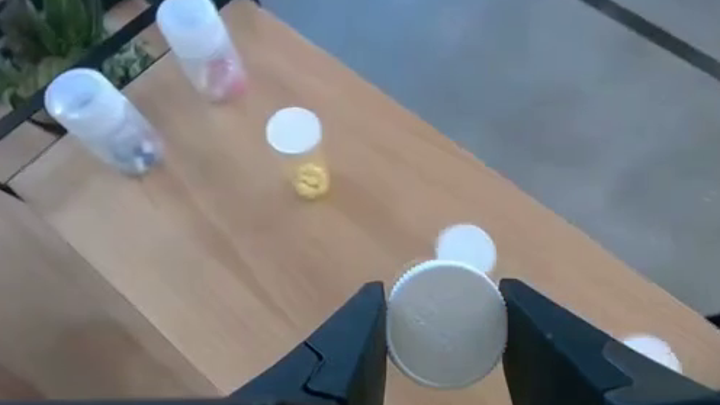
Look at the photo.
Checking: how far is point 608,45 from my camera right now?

Looks like 146.4 centimeters.

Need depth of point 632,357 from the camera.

About 6.5 centimeters.

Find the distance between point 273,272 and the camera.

Somewhere near 26.8 centimeters.

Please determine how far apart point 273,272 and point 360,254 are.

5.0 centimeters

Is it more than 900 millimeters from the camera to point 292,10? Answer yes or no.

Yes

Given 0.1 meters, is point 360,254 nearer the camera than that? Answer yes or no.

No

